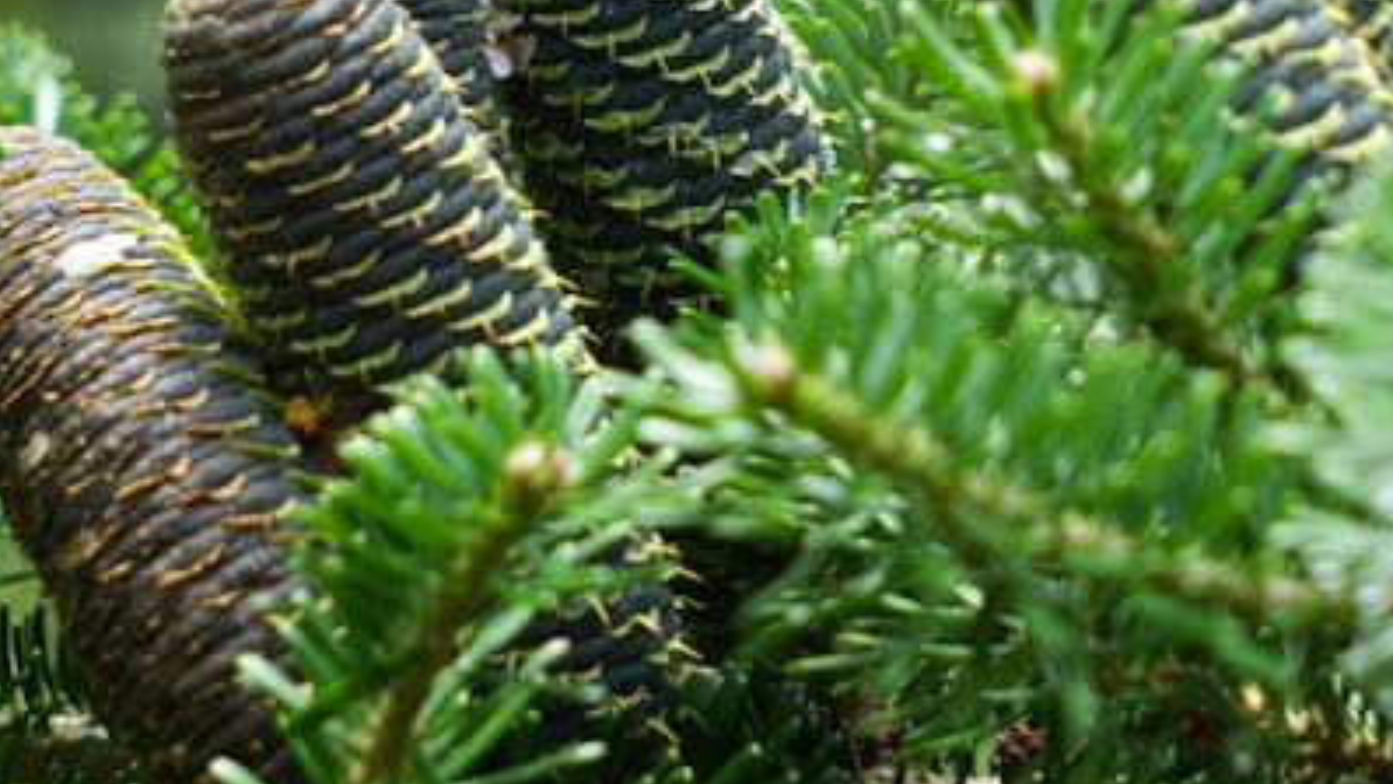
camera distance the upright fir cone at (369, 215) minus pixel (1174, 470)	4.6 cm
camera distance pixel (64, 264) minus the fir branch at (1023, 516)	5.8 cm
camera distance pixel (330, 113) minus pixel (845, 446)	4.7 cm
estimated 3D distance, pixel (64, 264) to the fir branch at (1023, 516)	11.2 cm
